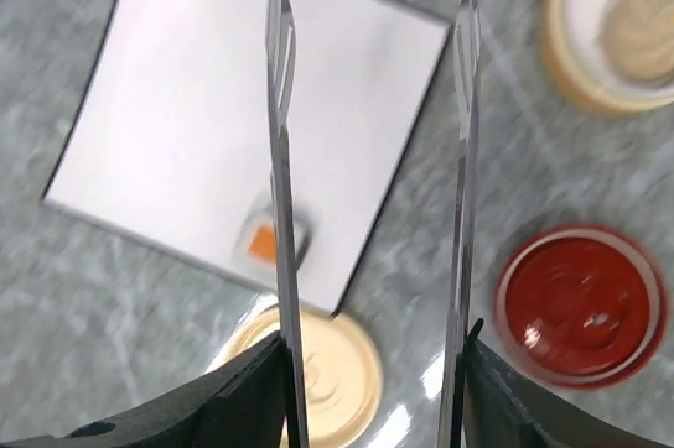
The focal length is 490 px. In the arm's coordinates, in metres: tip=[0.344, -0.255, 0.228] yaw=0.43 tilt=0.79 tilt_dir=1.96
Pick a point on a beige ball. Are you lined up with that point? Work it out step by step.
Beige ball: at (651, 26)
Going straight down, the gripper lands at: (377, 282)
Gap right in the picture ≈ 0.170 m
Gap up in the picture ≈ 0.169 m
Picture right, in the arm's axes = (cos(yaw), sin(yaw)) = (cos(0.43), sin(0.43)) = (0.909, 0.417)
Picture up, in the arm's axes = (-sin(yaw), cos(yaw)) = (-0.417, 0.909)
Move = gap right · picture right + gap up · picture up = 0.170 · (0.909, 0.417) + 0.169 · (-0.417, 0.909) = (0.084, 0.225) m
Goal = tip + move = (0.344, -0.255) + (0.084, 0.225) = (0.428, -0.030) m
Length of the move = √(0.084² + 0.225²) = 0.240 m
Lined up (within 0.02 m)? 0.240 ≥ 0.02, so no
